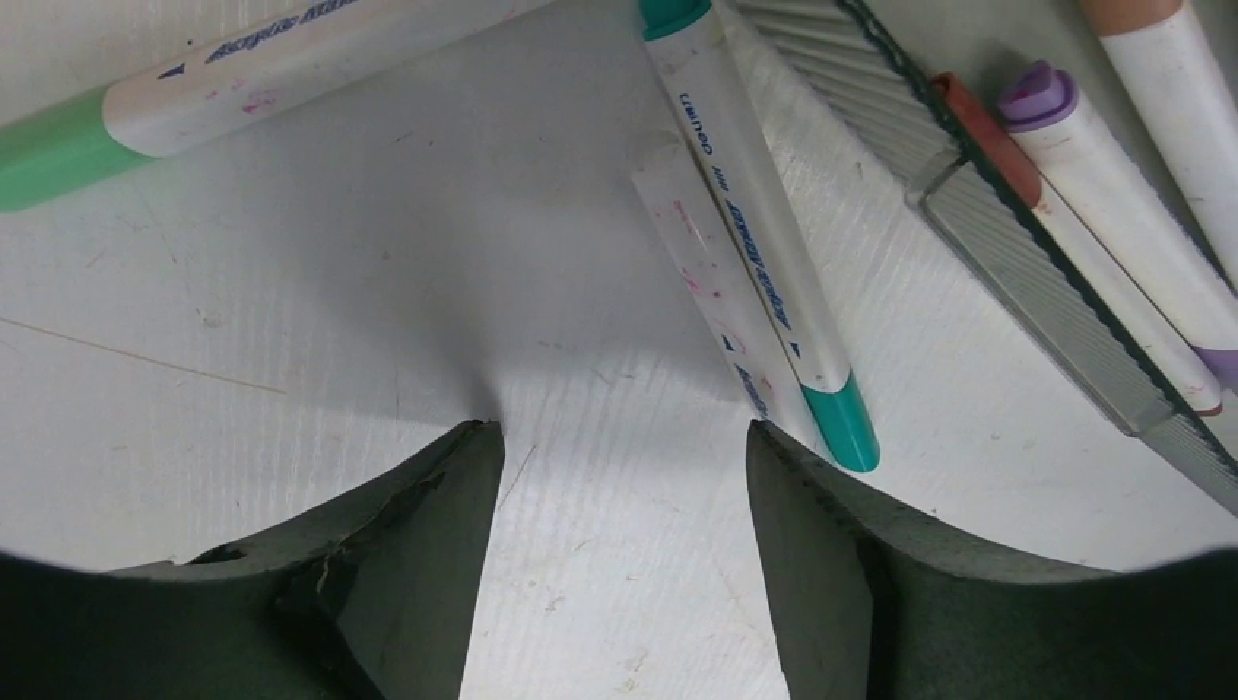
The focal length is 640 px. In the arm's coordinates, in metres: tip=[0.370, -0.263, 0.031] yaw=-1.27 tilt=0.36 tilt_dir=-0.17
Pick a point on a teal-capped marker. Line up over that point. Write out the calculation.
Teal-capped marker: pixel (759, 247)
Going straight down, the gripper lands at: (616, 412)
Offset right in the picture ≈ 0.028 m
Offset up in the picture ≈ 0.045 m
Picture right, in the arm's axes = (cos(yaw), sin(yaw)) = (cos(-1.27), sin(-1.27)) = (0.296, -0.955)
Picture up, in the arm's axes = (-sin(yaw), cos(yaw)) = (0.955, 0.296)
Move = offset right · picture right + offset up · picture up = 0.028 · (0.296, -0.955) + 0.045 · (0.955, 0.296) = (0.051, -0.013) m
Goal = tip + move = (0.370, -0.263) + (0.051, -0.013) = (0.421, -0.276) m
Length of the move = √(0.051² + (-0.013)²) = 0.053 m
Already lined up (within 0.02 m)? 0.053 ≥ 0.02, so no
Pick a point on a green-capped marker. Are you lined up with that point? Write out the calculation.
Green-capped marker: pixel (219, 72)
Going straight down, the gripper lands at: (616, 412)
Offset right in the picture ≈ -0.065 m
Offset up in the picture ≈ 0.080 m
Picture right, in the arm's axes = (cos(yaw), sin(yaw)) = (cos(-1.27), sin(-1.27)) = (0.296, -0.955)
Picture up, in the arm's axes = (-sin(yaw), cos(yaw)) = (0.955, 0.296)
Move = offset right · picture right + offset up · picture up = -0.065 · (0.296, -0.955) + 0.080 · (0.955, 0.296) = (0.057, 0.086) m
Goal = tip + move = (0.370, -0.263) + (0.057, 0.086) = (0.427, -0.177) m
Length of the move = √(0.057² + 0.086²) = 0.103 m
Lined up (within 0.02 m)? 0.103 ≥ 0.02, so no
